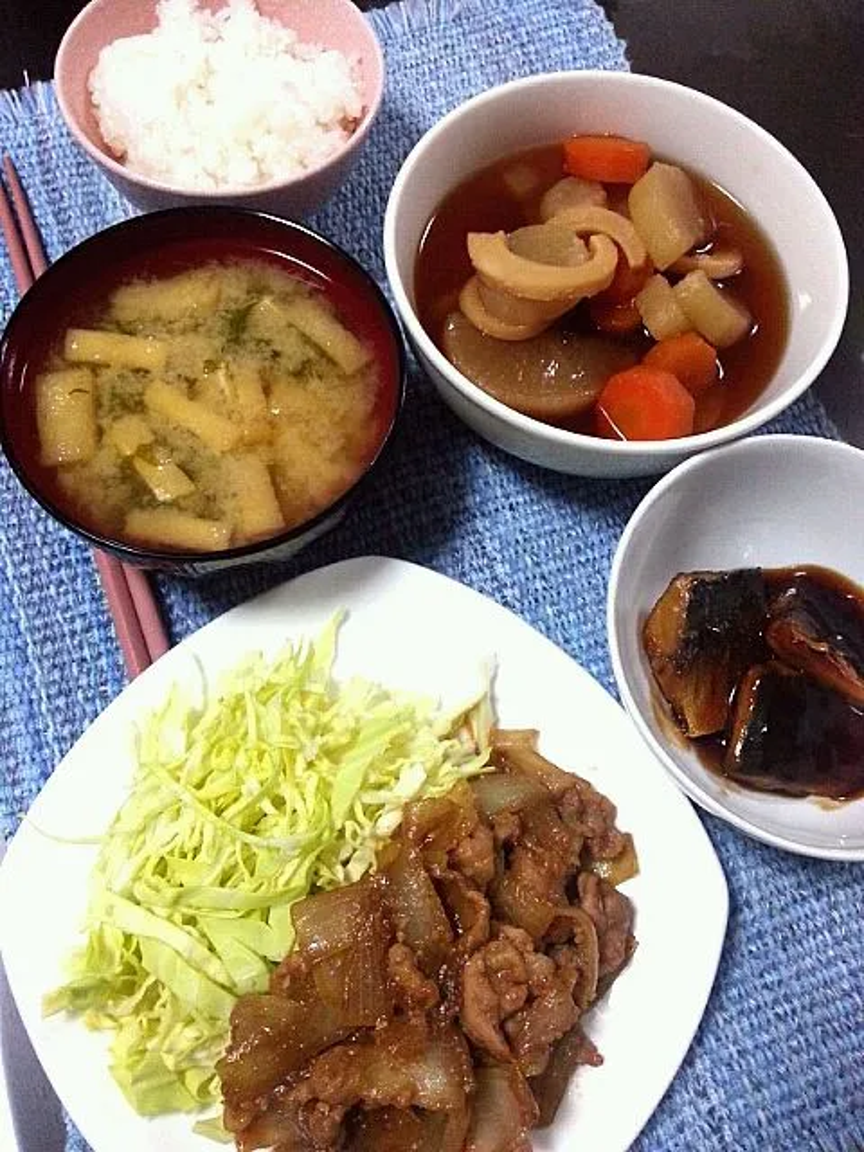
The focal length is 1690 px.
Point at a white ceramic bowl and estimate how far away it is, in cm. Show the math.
Pixel: (675, 141)
Endpoints: (395, 191), (845, 285)
Size in the image = √((845 − 395)² + (285 − 191)²) = 460 px
Actual size ≈ 15.0 cm
Depth = focal length × actual size / size in the image = 1690 × 15.0 / 460 = 55.1 cm
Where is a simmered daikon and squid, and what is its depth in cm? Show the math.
Pixel: (603, 292)
Endpoints: (427, 238), (780, 346)
Size in the image = √((780 − 427)² + (346 − 238)²) = 369 px
Actual size ≈ 11.9 cm
Depth = focal length × actual size / size in the image = 1690 × 11.9 / 369 = 54.5 cm
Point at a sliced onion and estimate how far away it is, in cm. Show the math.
Pixel: (272, 1043)
Endpoints: (222, 1079), (326, 1007)
Size in the image = √((326 − 222)² + (1079 − 1007)²) = 126 px
Actual size ≈ 3.6 cm
Depth = focal length × actual size / size in the image = 1690 × 3.6 / 126 = 48.3 cm
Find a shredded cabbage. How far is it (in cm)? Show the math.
Pixel: (243, 850)
Endpoints: (114, 1073), (369, 684)
Size in the image = √((369 − 114)² + (1073 − 684)²) = 465 px
Actual size ≈ 14.2 cm
Depth = focal length × actual size / size in the image = 1690 × 14.2 / 465 = 51.6 cm
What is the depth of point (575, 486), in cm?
58.1
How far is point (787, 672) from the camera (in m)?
0.536
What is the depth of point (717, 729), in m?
0.533
